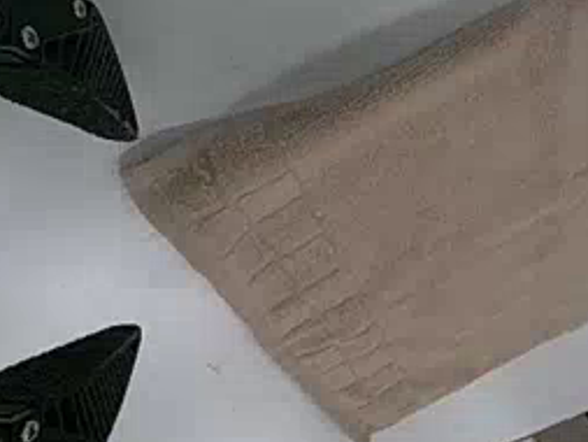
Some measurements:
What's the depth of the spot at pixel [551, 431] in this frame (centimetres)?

241.8

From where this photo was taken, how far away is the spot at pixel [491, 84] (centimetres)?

24.6

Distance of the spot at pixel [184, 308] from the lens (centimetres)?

28.9

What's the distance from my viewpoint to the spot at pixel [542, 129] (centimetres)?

27.3

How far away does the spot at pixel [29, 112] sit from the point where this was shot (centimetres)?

20.4

